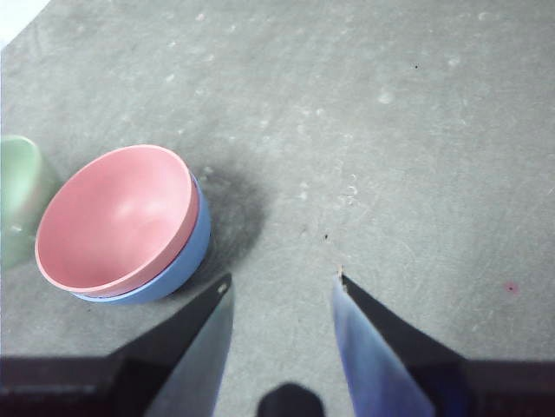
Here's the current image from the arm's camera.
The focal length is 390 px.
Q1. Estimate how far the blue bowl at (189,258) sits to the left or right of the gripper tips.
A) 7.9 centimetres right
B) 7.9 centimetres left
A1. B

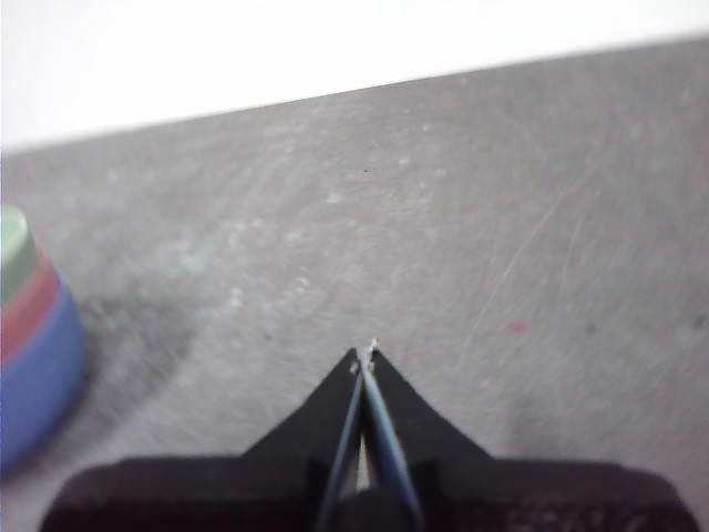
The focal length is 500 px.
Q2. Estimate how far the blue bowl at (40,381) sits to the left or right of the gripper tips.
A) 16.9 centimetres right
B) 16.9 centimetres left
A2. B

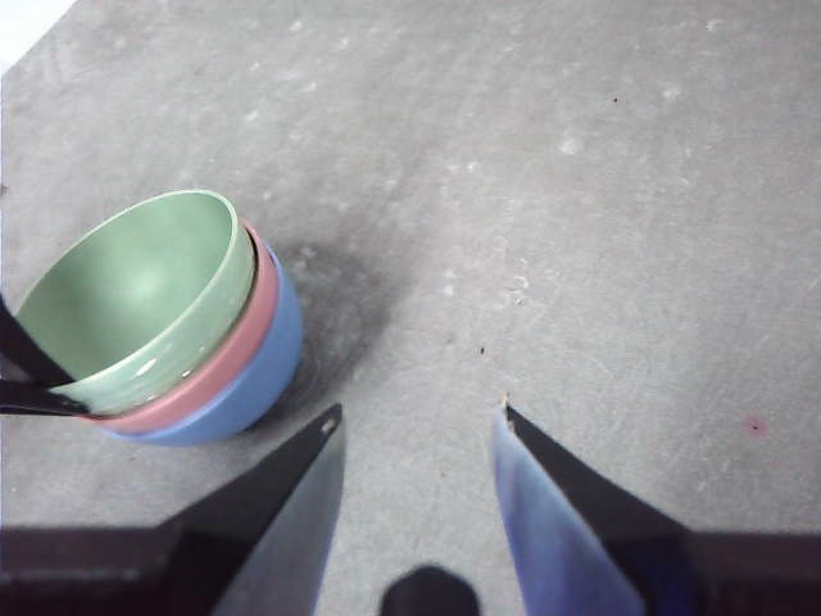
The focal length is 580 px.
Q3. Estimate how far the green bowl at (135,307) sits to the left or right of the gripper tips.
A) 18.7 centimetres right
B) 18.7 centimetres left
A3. B

